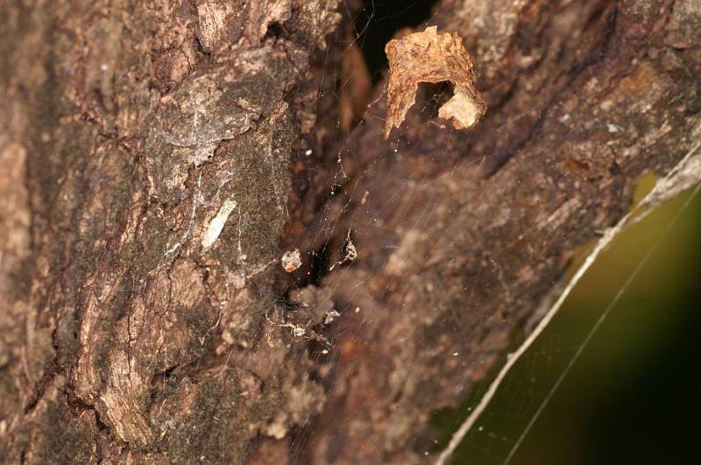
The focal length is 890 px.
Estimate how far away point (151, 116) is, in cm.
15.8
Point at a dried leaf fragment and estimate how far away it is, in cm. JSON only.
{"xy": [432, 69], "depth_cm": 17.7}
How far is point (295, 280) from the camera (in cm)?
17.8
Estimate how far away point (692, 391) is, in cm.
22.2
